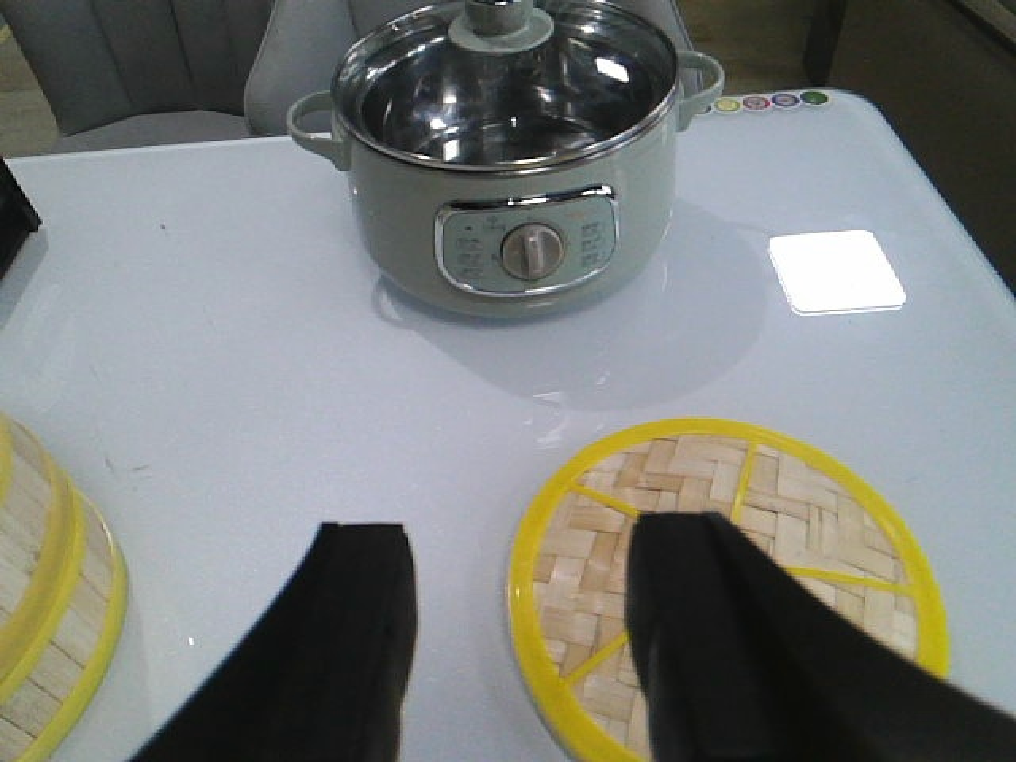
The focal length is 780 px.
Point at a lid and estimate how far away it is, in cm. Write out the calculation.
Position in the image: (577, 70)
Edge pixels: (334, 85), (675, 85)
Apparent span = 675 - 334 = 341 px
True span ≈ 23.1 cm
Distance from the camera = focal length × true span / apparent span = 780 × 23.1 / 341 = 52.8 cm
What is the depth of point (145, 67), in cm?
137.2
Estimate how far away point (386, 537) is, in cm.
9.9
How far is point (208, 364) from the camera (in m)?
0.57
